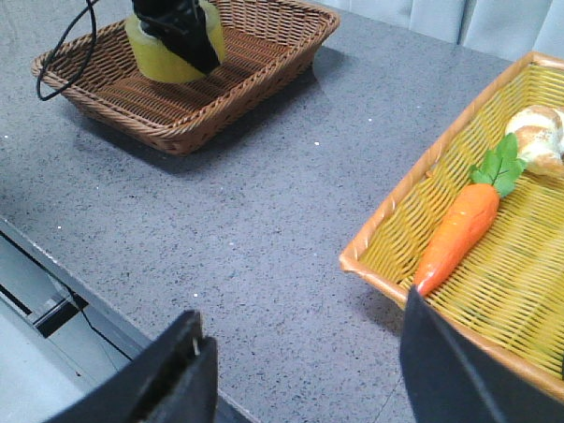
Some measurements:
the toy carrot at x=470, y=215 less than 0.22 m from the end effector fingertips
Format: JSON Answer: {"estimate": false}
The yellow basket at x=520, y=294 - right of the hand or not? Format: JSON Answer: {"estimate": true}
